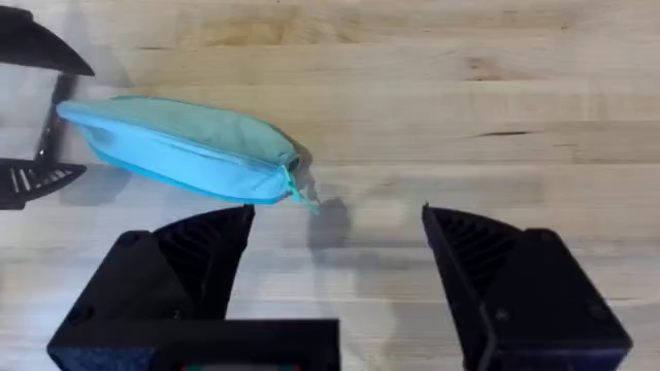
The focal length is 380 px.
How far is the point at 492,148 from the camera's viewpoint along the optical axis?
0.403m

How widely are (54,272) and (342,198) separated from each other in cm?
33.4

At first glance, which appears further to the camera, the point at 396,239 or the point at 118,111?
the point at 396,239

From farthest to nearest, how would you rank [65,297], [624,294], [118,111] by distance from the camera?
[65,297] → [624,294] → [118,111]

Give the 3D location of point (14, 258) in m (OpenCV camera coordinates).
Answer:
(-0.361, 0.089, 0.426)

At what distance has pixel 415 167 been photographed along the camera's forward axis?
40.6cm

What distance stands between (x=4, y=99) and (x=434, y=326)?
55.1 centimetres

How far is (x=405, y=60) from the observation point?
415 millimetres

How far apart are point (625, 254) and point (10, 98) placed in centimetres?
70.1

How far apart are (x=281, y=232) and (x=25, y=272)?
0.965 ft

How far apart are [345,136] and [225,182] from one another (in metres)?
0.138

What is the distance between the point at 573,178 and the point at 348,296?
10.55 inches

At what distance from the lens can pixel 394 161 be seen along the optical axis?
1.339 ft

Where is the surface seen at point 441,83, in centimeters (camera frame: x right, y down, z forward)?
(11.7, -10.5, 41.1)

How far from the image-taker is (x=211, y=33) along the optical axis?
0.430m

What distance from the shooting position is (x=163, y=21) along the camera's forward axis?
1.427ft

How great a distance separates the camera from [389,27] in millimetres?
418

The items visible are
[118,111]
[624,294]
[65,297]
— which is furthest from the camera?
[65,297]

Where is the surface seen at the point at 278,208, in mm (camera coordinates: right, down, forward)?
(-61, 31, 412)

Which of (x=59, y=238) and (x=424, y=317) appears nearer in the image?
(x=424, y=317)

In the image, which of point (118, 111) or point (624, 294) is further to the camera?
point (624, 294)

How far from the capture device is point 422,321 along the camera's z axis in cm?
39.5

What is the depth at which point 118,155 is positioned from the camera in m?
0.386
